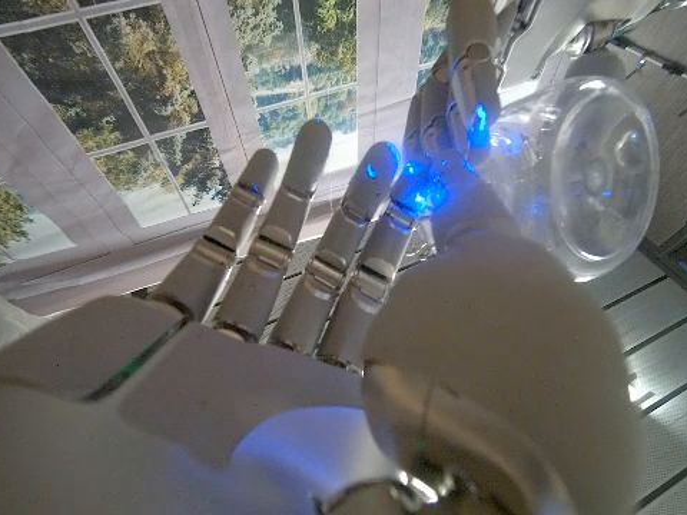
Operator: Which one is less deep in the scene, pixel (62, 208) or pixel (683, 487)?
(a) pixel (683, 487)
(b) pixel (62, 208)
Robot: b
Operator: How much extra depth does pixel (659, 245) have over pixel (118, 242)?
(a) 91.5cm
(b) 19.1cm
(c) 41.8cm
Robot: a
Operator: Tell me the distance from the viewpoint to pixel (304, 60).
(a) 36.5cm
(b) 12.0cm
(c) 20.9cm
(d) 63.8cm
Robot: d
